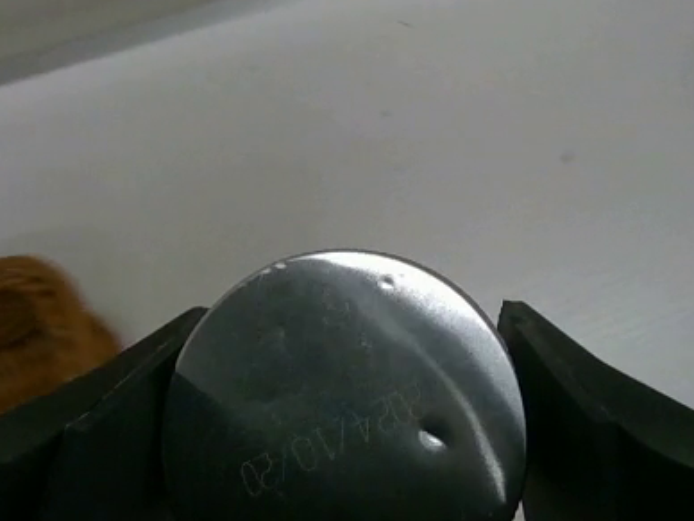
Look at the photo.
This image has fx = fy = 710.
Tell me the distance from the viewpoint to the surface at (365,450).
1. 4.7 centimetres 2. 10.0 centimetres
2.
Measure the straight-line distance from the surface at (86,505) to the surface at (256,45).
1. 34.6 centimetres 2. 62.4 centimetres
1.
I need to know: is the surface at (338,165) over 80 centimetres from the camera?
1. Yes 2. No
2.
